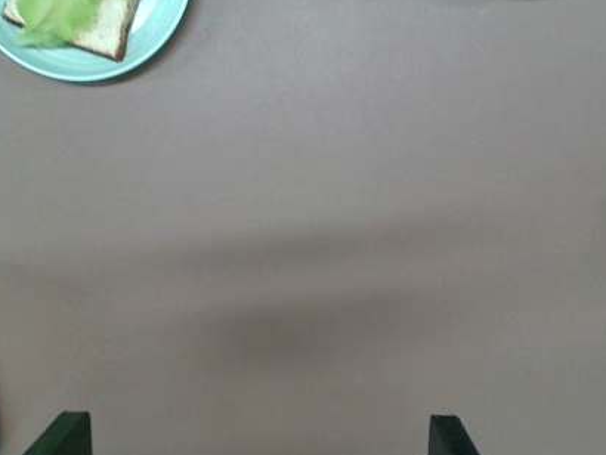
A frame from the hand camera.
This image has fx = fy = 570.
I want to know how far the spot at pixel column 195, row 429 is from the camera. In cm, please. About 56.7 cm.
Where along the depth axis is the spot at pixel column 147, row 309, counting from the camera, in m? 0.542 m from the camera.
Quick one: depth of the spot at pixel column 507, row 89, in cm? The camera is 50.5 cm from the spot at pixel column 507, row 89.
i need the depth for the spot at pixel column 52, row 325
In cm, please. It's 54.4 cm away.
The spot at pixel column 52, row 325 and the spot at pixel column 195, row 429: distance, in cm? About 17.1 cm.
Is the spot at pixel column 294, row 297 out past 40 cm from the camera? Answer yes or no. Yes
